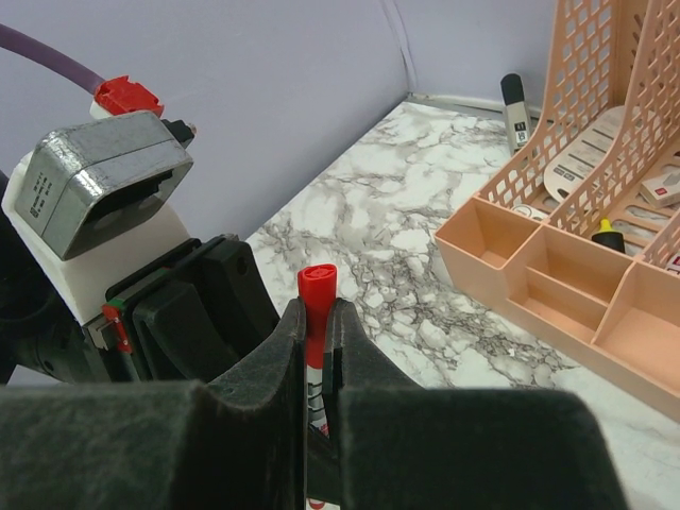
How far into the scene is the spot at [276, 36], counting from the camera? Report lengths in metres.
approx. 0.639 m
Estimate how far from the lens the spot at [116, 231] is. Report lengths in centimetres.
approx. 14.7 cm
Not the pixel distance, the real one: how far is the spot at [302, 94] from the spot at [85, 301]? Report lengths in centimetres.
approx. 62.8 cm
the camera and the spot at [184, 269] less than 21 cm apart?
yes
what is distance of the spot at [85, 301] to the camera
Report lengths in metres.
approx. 0.144 m
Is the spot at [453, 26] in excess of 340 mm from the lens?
yes
